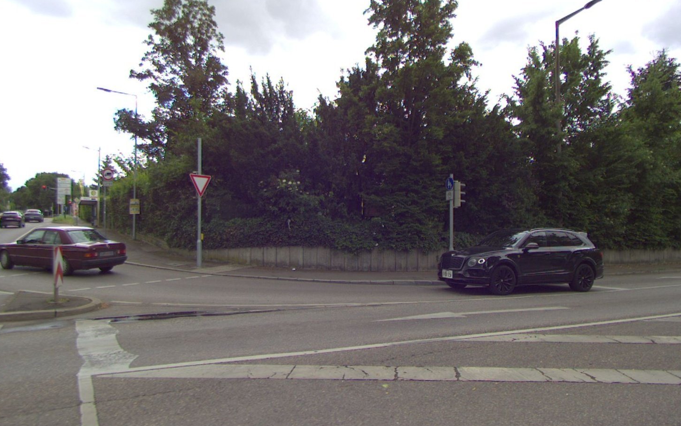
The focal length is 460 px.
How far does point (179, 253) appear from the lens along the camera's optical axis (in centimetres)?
1738

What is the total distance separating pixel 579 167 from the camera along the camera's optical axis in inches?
904

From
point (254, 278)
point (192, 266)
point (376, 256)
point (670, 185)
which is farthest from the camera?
point (670, 185)

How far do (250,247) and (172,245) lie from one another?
4.34 metres

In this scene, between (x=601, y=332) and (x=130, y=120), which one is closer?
(x=601, y=332)

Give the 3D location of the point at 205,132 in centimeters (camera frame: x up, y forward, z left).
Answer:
(293, 1751, 516)

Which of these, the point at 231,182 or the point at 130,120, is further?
the point at 130,120

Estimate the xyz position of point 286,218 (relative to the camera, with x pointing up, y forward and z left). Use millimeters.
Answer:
(-193, 16563, 1960)

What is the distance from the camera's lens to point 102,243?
12686 mm

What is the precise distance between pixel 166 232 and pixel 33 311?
12208 millimetres

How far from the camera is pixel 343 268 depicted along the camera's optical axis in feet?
51.1

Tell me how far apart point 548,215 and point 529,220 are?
4.27ft

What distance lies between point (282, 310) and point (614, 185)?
22.4m

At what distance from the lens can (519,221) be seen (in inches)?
792

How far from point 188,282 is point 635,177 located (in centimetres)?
2280

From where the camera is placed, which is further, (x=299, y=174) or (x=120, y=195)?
(x=120, y=195)

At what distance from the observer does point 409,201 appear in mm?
17184

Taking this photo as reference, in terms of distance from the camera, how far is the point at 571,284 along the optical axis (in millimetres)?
13703

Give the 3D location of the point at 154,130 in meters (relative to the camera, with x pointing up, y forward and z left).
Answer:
(3.86, 22.30, 9.07)

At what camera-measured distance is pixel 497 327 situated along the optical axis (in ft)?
23.2

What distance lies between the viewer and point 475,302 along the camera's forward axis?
9431mm

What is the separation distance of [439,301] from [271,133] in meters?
9.37

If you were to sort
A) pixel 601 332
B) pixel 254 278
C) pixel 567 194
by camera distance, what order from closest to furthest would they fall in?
pixel 601 332
pixel 254 278
pixel 567 194
